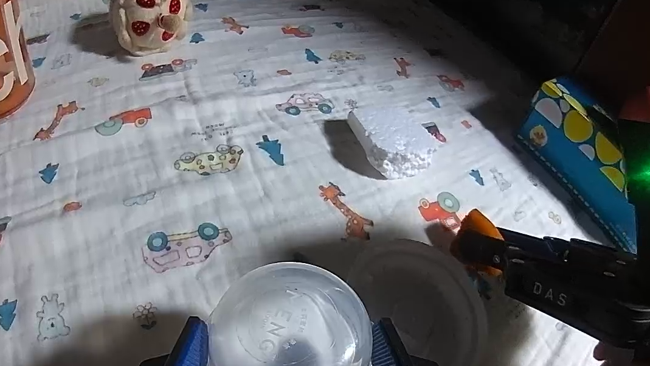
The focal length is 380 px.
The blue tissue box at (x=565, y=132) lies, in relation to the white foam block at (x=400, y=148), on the right side of it in the image.
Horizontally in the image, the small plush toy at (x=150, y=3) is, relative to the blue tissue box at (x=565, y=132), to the left.
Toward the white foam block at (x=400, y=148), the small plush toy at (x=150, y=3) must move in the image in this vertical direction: down.
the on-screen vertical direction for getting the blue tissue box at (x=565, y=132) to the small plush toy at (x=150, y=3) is up
